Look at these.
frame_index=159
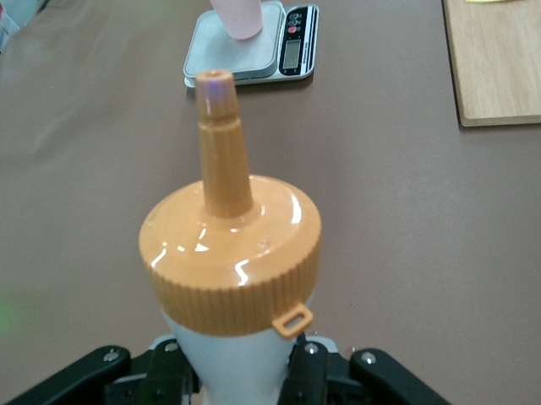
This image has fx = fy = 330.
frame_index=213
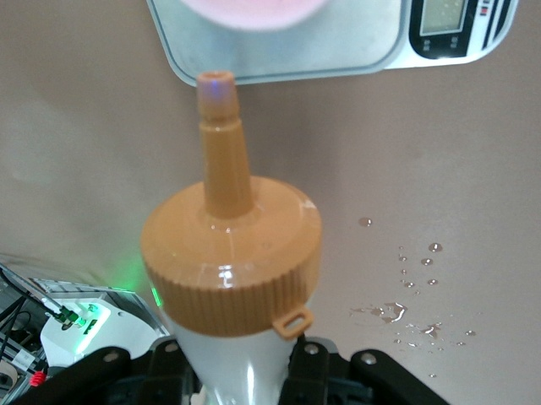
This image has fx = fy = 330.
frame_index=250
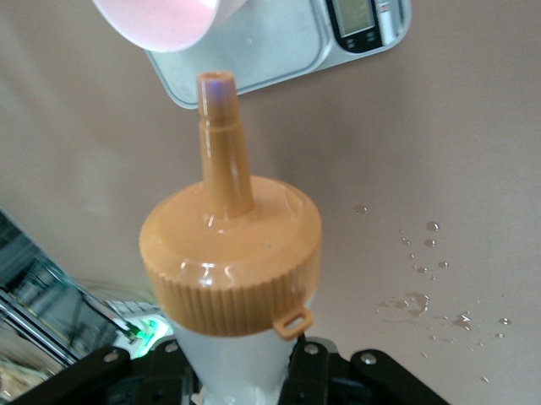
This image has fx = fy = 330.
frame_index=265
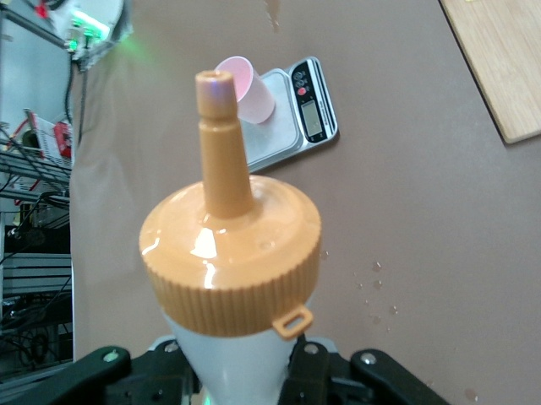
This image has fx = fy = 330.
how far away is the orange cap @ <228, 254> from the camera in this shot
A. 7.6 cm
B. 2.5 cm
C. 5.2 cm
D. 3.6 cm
A
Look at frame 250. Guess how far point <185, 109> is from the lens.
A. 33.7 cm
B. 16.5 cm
A
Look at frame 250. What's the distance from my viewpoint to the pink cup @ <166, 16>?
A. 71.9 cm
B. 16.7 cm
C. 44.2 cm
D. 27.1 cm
B
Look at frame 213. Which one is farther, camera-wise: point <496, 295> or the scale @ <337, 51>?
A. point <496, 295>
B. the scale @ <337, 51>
A
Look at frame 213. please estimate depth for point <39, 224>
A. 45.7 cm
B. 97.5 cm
A
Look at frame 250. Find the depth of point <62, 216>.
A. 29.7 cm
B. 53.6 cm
B
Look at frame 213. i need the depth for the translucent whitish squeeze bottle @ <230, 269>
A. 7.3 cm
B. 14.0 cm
A
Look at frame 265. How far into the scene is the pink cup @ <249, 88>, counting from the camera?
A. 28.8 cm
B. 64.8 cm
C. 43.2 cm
C
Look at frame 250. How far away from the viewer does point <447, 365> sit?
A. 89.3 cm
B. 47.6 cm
B
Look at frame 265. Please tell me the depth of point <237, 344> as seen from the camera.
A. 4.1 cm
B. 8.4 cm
B
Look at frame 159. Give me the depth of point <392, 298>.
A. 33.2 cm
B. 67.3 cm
A
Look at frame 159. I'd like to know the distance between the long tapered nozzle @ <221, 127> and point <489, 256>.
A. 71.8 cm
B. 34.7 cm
B
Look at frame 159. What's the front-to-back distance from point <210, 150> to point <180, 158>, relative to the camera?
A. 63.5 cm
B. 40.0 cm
B
